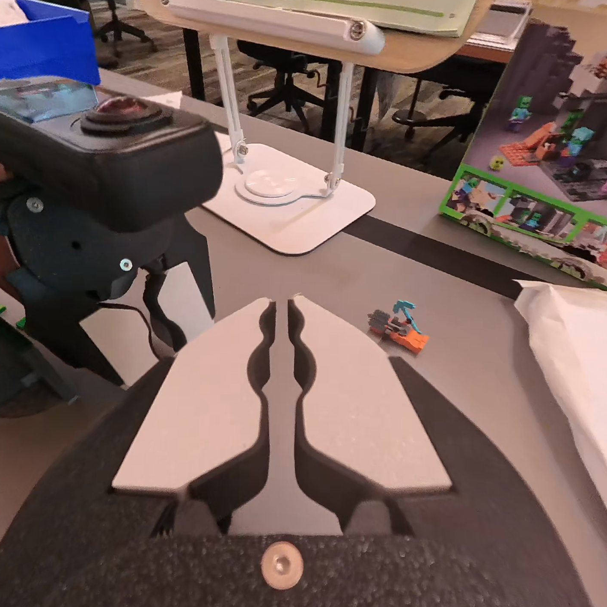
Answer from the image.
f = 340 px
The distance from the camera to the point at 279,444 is 219 mm.
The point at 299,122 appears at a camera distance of 2385 mm.
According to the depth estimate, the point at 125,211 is 92 mm from the camera.
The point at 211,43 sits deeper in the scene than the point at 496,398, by 100 mm.
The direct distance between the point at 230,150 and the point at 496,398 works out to 444 mm.
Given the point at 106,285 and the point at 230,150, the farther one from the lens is the point at 230,150.
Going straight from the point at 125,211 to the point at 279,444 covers 176 mm.
